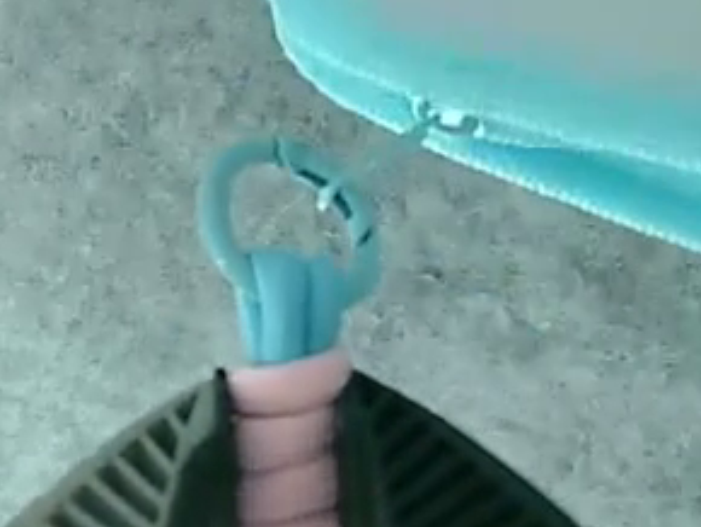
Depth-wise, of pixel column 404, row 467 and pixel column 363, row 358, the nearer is pixel column 404, row 467.
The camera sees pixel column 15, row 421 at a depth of 340 mm.
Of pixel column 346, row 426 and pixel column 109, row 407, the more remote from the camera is pixel column 109, row 407.
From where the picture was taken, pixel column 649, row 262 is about 263 mm away.
